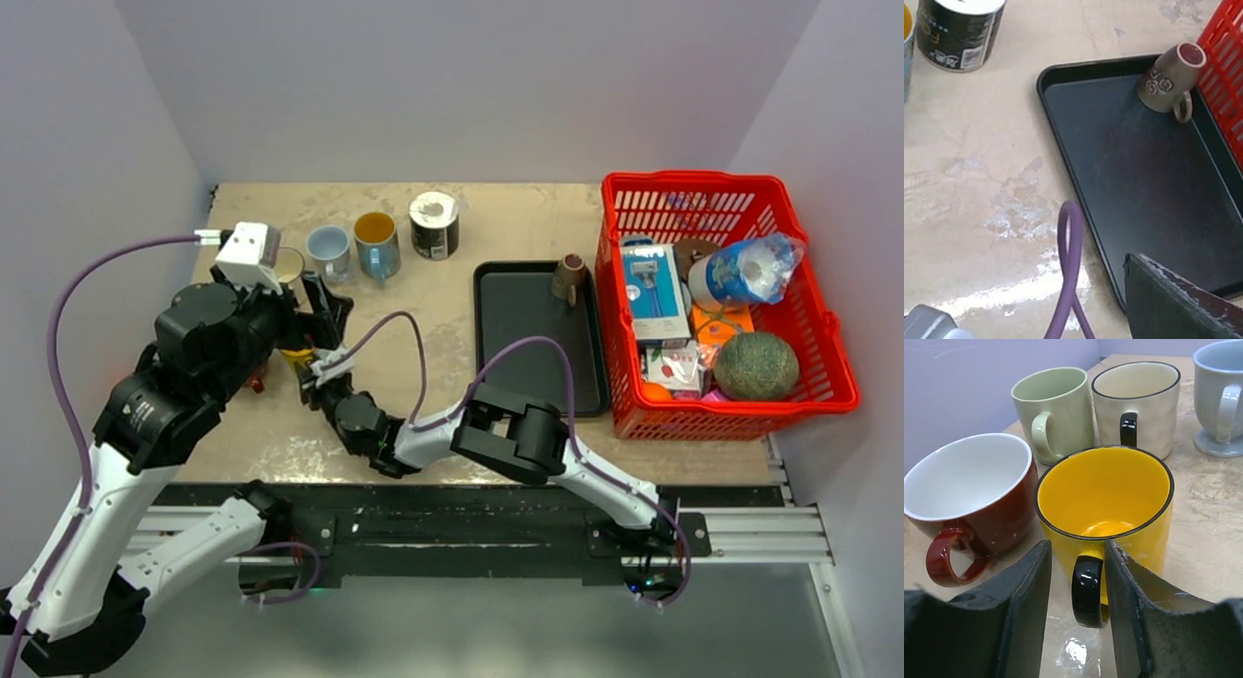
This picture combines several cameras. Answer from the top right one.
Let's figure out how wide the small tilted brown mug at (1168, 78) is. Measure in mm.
62 millimetres
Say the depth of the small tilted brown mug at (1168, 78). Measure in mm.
613 millimetres
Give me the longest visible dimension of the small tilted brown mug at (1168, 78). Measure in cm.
9.7 centimetres
